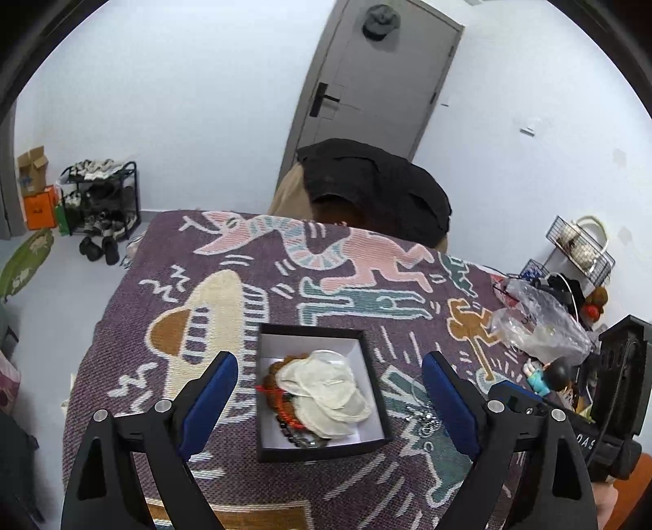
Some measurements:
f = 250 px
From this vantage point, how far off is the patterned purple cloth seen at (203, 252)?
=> 35.1cm
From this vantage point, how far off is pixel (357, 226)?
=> 69.4cm
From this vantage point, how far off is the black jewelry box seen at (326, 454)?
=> 16.6cm
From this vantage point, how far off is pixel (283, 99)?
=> 119.7cm
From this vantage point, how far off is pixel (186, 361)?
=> 22.1cm
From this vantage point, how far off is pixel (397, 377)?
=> 28.7cm
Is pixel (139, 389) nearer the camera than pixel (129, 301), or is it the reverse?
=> pixel (139, 389)
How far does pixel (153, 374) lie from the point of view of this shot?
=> 19.4cm
